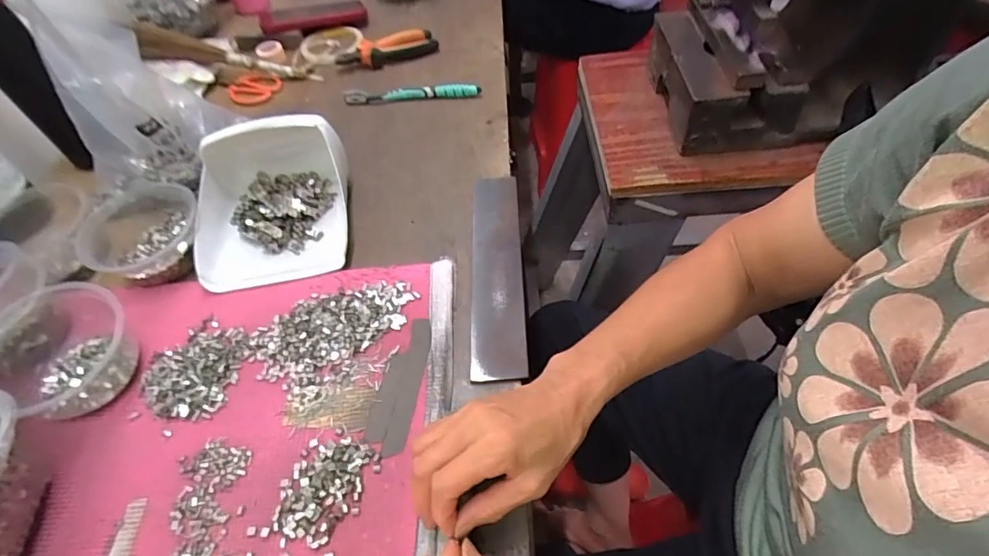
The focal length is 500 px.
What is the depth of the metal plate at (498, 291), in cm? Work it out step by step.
Opposite edges: (499, 177), (498, 381)
True size across the view ≈ 20.4 cm
Size in the image = sqrt((499 - 498)^2 + (381 - 177)^2) = 204 px
Distance = focal length * true size / size in the image = 500 * 20.4 / 204 = 50.0 cm
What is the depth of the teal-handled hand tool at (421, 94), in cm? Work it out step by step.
Opposite edges: (343, 97), (481, 89)
True size across the view ≈ 19.0 cm
Size in the image = sqrt((481 - 343)^2 + (97 - 89)^2) = 138 px
Distance = focal length * true size / size in the image = 500 * 19.0 / 138 = 68.8 cm
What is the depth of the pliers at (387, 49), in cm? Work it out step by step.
Opposite edges: (335, 62), (436, 40)
True size across the view ≈ 15.7 cm
Size in the image = sqrt((436 - 335)^2 + (62 - 40)^2) = 103 px
Distance = focal length * true size / size in the image = 500 * 15.7 / 103 = 76.2 cm
